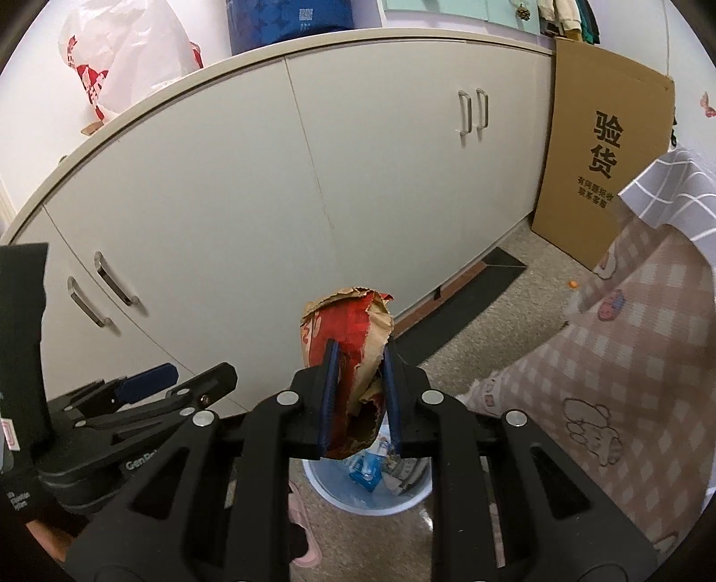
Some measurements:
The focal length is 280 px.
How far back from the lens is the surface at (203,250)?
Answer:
around 355 mm
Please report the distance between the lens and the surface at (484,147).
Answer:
around 586 mm
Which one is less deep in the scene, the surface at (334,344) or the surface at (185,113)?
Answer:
the surface at (334,344)
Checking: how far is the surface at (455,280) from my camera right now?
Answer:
around 900 mm
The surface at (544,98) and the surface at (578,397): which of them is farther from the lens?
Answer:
the surface at (544,98)
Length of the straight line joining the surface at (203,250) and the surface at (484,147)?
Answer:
around 651 mm
